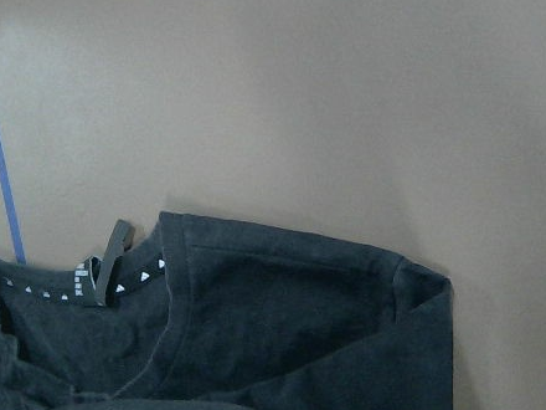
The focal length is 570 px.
Give the 3D distance separating point (443, 306) and point (227, 229).
(a) 3 inches
(b) 5 inches
(c) 9 inches
(d) 17 inches
b
Give the 3D distance separating point (340, 155) and point (221, 184).
(a) 27 inches
(b) 6 inches
(c) 3 inches
(d) 13 inches
c
Give the 3D distance separating point (504, 5) and point (242, 114).
(a) 3 inches
(b) 6 inches
(c) 10 inches
b
